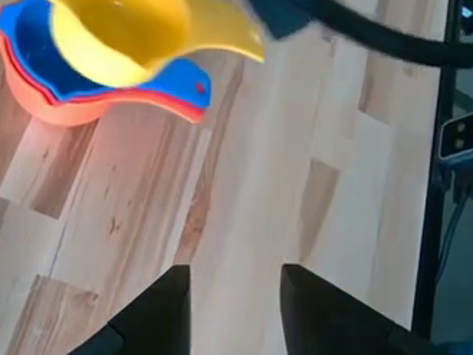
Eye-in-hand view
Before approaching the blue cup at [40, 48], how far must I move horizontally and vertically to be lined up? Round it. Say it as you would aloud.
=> Left: four inches / up: two inches
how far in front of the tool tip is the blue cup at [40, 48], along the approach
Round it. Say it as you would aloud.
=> Eight inches
